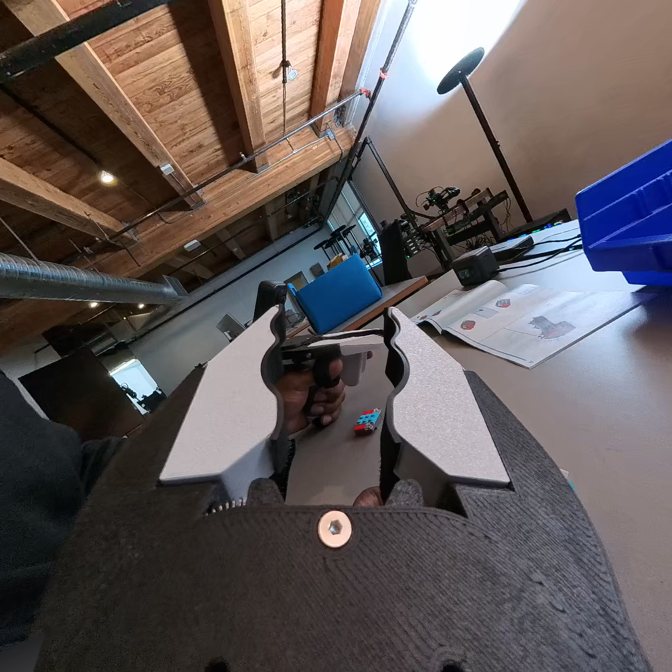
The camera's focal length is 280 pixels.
- I want to know how far the surface at x=232, y=65 is from the camera.
A: 4.7 metres
B: 2.7 metres
- B: 2.7 metres
- How far away from the viewer does the surface at x=584, y=33 sit?
A: 0.4 metres
B: 0.6 metres
C: 1.9 metres
D: 1.1 metres
- C: 1.9 metres
- Distance of the surface at x=619, y=221 relative to the surface at x=27, y=330?
A: 11.4 metres
B: 20.1 metres
C: 6.5 metres
- C: 6.5 metres
